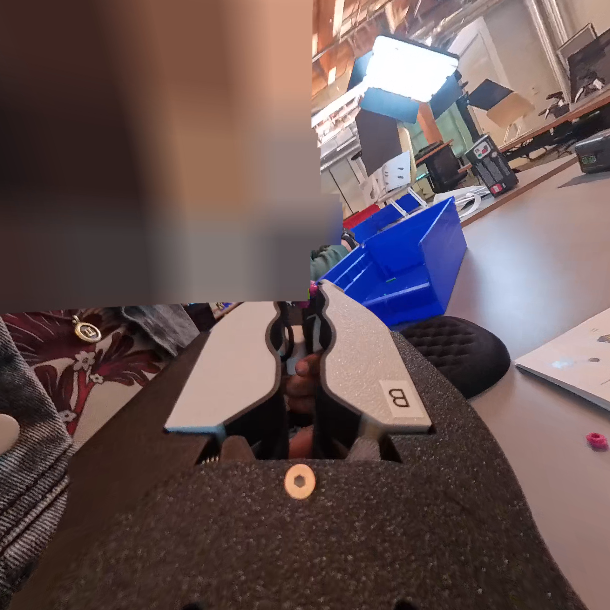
Comparing how far the booklet seen at x=573, y=363 and the table seen at x=528, y=280 are from the camera, the nearer is the booklet.
In the comparison between the blue plastic bin seen at x=405, y=263 and the black padded cushion seen at x=455, y=354, the closer to the camera is the black padded cushion.
The surface at x=600, y=491 has a depth from the camera of 120 mm.
The distance of the black padded cushion seen at x=455, y=354 from the table seen at x=528, y=280 is about 162 mm.
The image puts the surface at x=439, y=527 at a depth of 44 mm.
